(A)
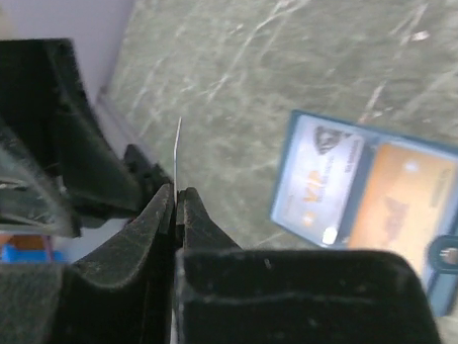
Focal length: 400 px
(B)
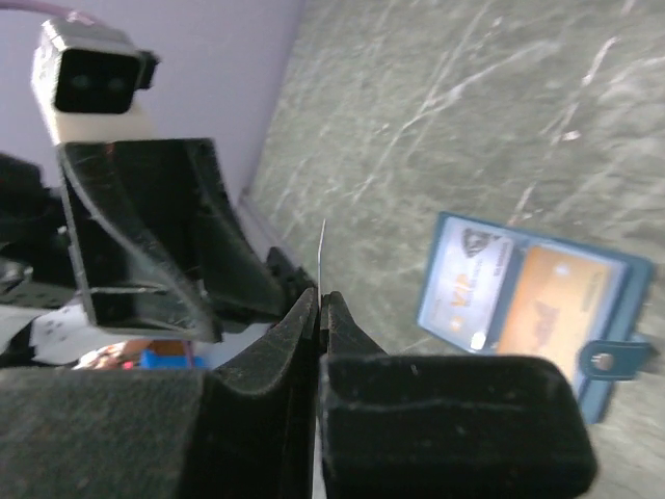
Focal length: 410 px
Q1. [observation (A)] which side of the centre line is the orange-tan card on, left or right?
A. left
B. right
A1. B

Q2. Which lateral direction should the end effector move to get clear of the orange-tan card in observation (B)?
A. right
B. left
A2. B

